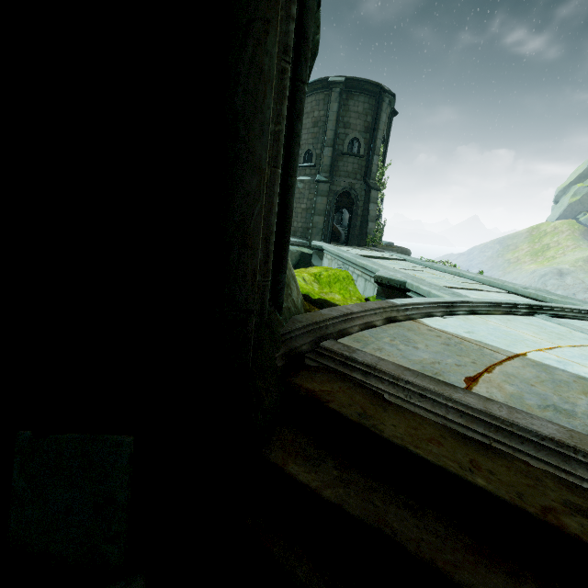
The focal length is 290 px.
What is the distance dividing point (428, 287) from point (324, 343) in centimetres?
430

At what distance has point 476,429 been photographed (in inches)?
80.4

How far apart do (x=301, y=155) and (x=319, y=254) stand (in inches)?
318

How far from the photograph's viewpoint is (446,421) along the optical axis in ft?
7.03

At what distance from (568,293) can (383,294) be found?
145 ft

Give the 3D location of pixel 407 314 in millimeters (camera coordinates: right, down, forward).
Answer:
(1634, 298, 4234)

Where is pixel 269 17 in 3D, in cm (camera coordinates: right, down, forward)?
(-13, -146, 156)

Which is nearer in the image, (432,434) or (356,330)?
(432,434)

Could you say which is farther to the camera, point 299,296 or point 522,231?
point 522,231

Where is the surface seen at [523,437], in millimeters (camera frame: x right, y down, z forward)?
(1511, 948, 1938)

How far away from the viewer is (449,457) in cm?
181

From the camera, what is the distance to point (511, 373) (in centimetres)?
283

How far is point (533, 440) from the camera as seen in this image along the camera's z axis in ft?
6.26

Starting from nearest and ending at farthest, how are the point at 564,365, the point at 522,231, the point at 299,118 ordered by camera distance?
the point at 299,118 < the point at 564,365 < the point at 522,231

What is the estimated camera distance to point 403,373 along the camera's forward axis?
250 cm

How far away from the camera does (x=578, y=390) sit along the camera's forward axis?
265 centimetres

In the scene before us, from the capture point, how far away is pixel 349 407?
2184 millimetres

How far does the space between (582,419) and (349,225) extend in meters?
18.6

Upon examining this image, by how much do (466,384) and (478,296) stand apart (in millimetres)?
5683

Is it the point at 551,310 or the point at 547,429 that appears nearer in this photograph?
the point at 547,429

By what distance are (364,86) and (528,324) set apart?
18296 millimetres

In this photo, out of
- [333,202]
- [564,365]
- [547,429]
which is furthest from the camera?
[333,202]

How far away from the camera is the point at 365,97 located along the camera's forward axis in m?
18.1
